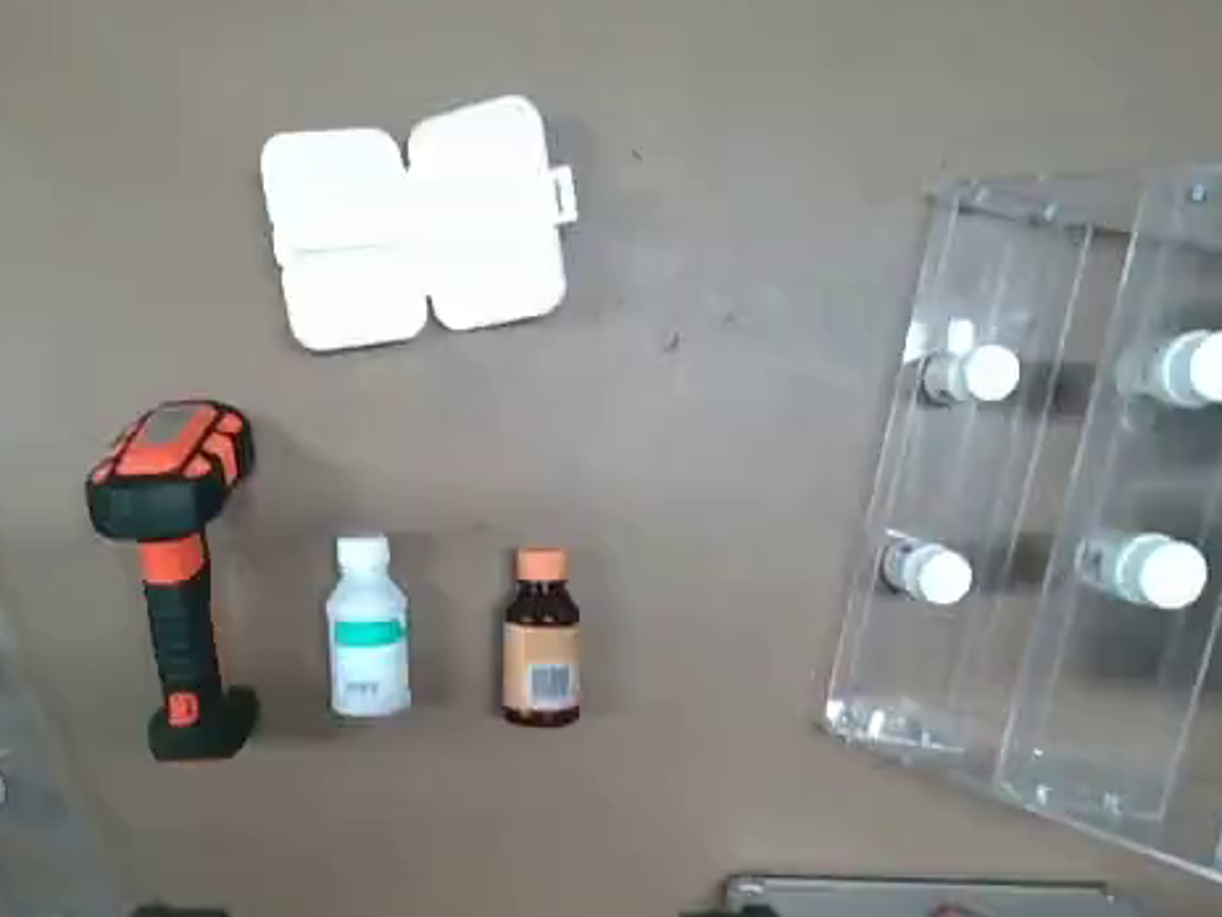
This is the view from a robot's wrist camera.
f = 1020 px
The horizontal direction the barcode scanner must move in the image to reach the white medicine bottle @ [367, 631] is right.
For the brown medicine bottle @ [543, 644] to get to the barcode scanner, it must be dragged across the image to the left.
